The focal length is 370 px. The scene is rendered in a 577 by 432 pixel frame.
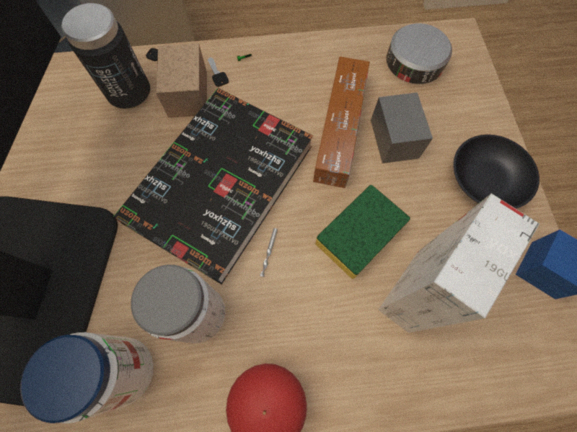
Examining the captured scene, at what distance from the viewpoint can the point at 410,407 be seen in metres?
0.38

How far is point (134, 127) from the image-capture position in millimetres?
501

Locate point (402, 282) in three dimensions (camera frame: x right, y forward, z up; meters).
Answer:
(0.119, 0.386, -0.070)

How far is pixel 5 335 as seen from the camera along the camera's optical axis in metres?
0.40

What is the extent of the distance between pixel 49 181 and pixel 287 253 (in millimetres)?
318

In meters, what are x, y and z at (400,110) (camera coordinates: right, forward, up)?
(0.138, 0.455, 0.130)

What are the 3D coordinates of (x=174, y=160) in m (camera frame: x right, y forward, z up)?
(-0.140, 0.453, 0.068)

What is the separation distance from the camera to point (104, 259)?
0.43 metres

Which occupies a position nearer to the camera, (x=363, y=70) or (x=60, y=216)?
(x=60, y=216)

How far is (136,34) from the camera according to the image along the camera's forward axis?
5.122 ft

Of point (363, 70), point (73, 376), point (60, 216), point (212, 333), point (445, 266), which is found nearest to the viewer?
point (445, 266)

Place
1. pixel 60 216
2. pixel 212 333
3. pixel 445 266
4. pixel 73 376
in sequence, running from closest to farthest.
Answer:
pixel 445 266 < pixel 73 376 < pixel 212 333 < pixel 60 216

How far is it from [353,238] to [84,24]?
14.93 inches

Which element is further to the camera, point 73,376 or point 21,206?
point 21,206

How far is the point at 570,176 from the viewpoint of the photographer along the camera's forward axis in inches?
59.19

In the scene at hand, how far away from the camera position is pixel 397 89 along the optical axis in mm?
527

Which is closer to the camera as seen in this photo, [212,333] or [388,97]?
[212,333]

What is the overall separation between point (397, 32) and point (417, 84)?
7.7 centimetres

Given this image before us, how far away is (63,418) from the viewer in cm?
27.6

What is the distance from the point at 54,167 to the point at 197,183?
0.654 feet

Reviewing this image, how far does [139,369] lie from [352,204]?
0.28 m

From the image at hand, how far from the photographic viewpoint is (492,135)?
0.47 metres

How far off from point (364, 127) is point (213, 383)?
14.48 inches
